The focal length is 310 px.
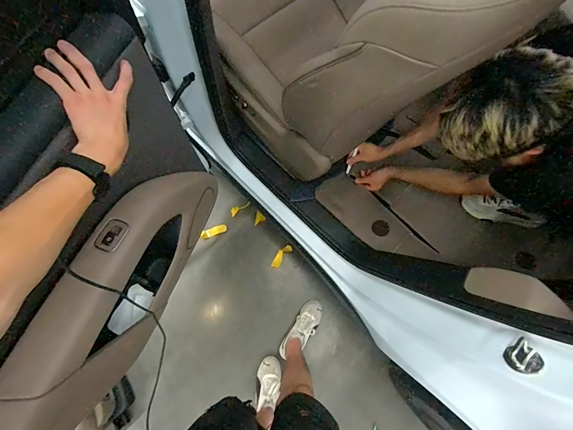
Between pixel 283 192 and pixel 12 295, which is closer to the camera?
pixel 12 295

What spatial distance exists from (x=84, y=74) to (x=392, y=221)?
3.106 feet

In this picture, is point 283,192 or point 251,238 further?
point 251,238

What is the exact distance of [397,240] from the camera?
1.10 m

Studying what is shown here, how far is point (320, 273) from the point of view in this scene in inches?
53.41

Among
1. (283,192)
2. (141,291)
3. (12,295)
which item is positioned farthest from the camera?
(283,192)

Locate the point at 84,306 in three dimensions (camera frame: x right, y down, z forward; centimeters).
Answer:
(-35.9, 16.2, 55.6)

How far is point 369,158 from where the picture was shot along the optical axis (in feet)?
3.65

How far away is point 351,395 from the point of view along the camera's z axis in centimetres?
132.1

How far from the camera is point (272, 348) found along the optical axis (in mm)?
1339

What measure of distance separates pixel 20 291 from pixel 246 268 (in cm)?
118.9

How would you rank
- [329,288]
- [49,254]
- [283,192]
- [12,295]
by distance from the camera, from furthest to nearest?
[329,288] → [283,192] → [49,254] → [12,295]

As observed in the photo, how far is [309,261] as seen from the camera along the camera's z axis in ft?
4.55

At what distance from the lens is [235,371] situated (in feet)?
4.37

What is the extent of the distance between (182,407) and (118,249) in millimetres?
989

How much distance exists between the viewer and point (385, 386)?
127.8cm

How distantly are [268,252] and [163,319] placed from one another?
1.830 feet

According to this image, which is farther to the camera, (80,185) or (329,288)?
(329,288)

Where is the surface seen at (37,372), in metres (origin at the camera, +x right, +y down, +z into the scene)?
(-0.412, 0.260, 0.518)

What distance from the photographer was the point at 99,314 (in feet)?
1.92

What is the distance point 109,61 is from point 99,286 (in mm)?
390

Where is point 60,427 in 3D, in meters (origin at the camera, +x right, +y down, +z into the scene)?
(-0.427, 0.402, 0.592)

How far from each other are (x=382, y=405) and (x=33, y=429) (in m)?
1.18
